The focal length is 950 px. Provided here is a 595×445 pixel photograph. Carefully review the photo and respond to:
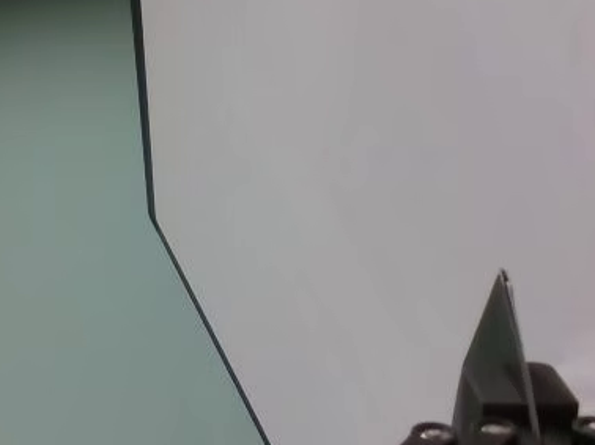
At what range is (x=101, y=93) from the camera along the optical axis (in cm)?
165.5

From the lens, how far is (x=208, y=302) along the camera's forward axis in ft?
2.572

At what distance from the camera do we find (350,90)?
379mm

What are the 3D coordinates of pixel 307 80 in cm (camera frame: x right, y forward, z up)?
(0.4, 41.9, 6.2)

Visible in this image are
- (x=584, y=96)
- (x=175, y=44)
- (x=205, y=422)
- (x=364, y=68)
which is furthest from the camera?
(x=205, y=422)

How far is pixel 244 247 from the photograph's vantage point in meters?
0.617

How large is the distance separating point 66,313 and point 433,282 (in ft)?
3.544

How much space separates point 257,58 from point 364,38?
12.6 centimetres

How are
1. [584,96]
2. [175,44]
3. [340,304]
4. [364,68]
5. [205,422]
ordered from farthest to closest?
[205,422] > [175,44] > [340,304] > [364,68] > [584,96]

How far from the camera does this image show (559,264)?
0.282m

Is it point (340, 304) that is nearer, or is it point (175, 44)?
point (340, 304)

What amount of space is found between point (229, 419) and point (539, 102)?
3.587 feet

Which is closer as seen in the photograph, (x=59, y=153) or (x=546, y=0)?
(x=546, y=0)

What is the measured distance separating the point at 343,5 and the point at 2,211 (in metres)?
1.209

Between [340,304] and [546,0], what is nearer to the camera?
[546,0]

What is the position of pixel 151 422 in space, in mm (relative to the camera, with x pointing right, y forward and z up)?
(-197, 1283, -271)

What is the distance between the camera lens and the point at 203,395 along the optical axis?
51.92 inches

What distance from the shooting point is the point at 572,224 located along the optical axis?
0.883ft

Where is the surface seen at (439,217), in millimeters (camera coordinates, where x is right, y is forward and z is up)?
(51, 343, 2)

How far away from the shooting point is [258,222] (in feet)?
1.858

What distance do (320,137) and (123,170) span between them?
45.87 inches

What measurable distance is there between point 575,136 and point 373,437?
0.912 ft

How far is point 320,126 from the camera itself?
1.389ft
